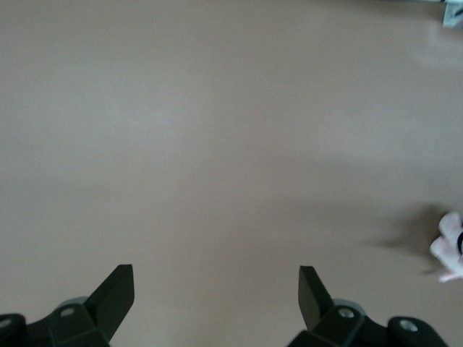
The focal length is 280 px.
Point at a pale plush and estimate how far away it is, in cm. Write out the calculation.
Position in the image: (450, 246)
Opposite edges: (446, 214), (446, 281)
Size in the image = 281 − 214 = 67 px
True size ≈ 14.6 cm
Depth = focal length × true size ÷ size in the image = 280 × 14.6 ÷ 67 = 61.0 cm
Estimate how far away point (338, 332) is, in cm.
9.6
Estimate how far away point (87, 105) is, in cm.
56.3
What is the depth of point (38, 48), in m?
0.549
